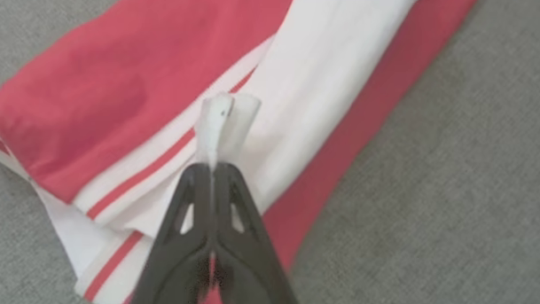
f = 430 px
what's the real distance the point at (109, 290) to the point at (87, 220)
I need it in meters.
=> around 0.028 m
What's farther from the viewpoint: the point at (516, 159) or the point at (87, 220)?
=> the point at (516, 159)
If I'm looking through this camera, how far away is the point at (446, 26) (meters)?
=> around 0.213 m
Roughly how far is the point at (309, 222) from the point at (446, 26) in the actual scene (meters)?
=> around 0.119 m
How do the point at (109, 290) and the point at (309, 222) compare, which is closer to the camera?
=> the point at (109, 290)
